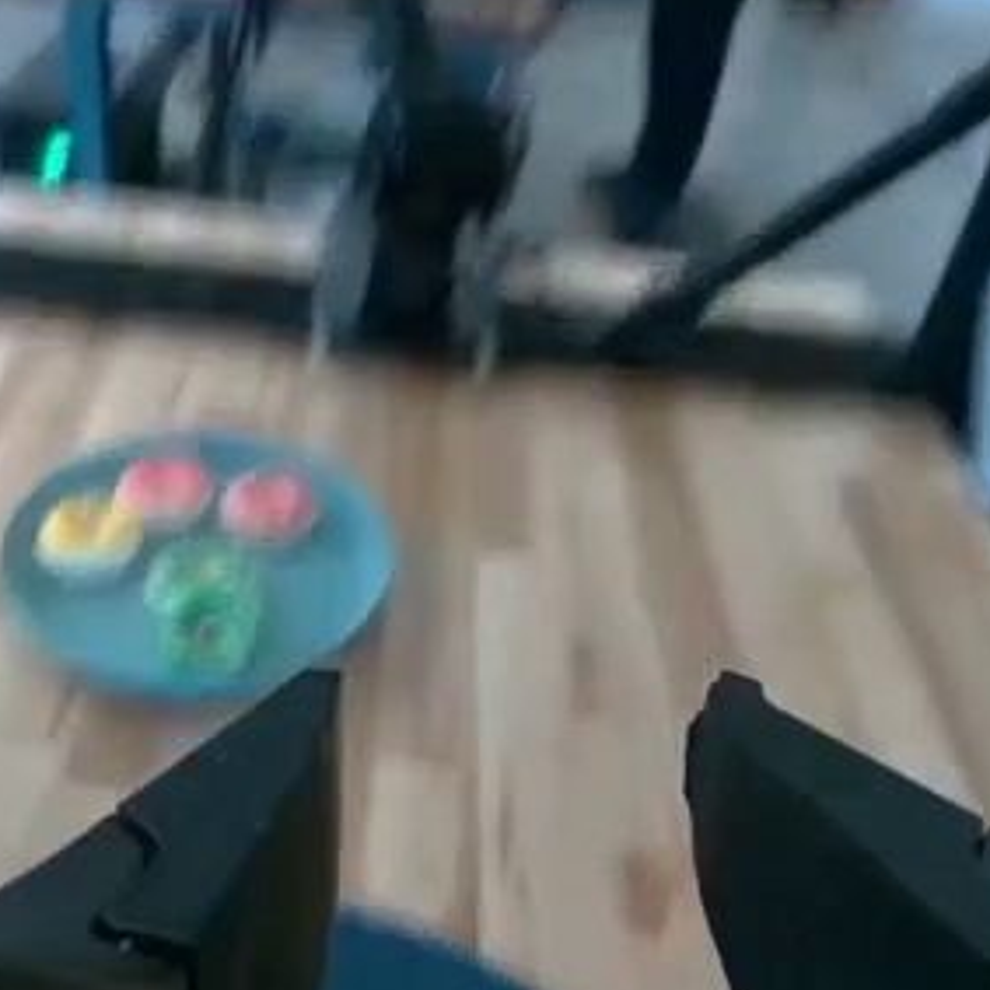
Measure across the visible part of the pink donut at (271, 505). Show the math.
Real size: about 4.9 cm
Opposite edges: (222, 507), (316, 507)
Size in pixels = 316 - 222 = 94 px
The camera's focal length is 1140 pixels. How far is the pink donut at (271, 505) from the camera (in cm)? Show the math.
Depth = focal length * real size / size in pixels = 1140 * 4.9 / 94 = 59.4 cm
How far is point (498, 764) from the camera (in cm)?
49.1
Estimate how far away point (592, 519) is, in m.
0.643
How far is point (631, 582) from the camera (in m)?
0.603
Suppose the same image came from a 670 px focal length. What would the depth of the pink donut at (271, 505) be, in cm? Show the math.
Depth = focal length * real size / size in pixels = 670 * 4.9 / 94 = 34.9 cm
